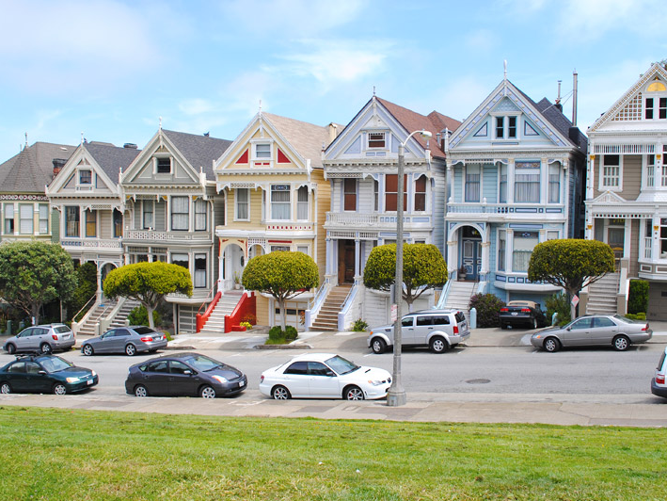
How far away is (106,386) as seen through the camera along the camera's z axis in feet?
85.7

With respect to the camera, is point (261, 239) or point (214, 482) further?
point (261, 239)

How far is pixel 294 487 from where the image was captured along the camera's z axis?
35.2ft

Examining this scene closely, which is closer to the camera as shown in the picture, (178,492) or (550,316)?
(178,492)

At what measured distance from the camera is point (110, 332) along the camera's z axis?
114 ft

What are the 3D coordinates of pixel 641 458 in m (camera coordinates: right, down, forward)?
(4.84, 3.26, 11.66)

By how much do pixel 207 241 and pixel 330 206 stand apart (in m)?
7.72

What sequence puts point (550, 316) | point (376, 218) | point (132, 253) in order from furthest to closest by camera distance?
1. point (132, 253)
2. point (376, 218)
3. point (550, 316)

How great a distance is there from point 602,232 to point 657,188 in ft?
10.9

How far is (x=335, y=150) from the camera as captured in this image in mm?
38691

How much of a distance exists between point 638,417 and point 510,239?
19.6 metres

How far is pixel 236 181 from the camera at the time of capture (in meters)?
41.5

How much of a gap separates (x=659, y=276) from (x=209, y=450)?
2559 centimetres

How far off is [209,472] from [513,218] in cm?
2614

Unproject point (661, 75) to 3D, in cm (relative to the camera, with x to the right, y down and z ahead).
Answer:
(1437, -764, 3242)

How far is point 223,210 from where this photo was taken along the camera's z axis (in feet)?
146

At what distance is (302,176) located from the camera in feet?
131

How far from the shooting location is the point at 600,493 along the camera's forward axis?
985cm

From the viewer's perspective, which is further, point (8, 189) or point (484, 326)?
point (8, 189)

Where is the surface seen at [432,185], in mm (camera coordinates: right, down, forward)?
(4932, -3264, 37171)

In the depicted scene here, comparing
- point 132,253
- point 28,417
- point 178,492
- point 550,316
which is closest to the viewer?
point 178,492

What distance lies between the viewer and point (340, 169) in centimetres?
3859

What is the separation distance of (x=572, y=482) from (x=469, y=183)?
27197 mm
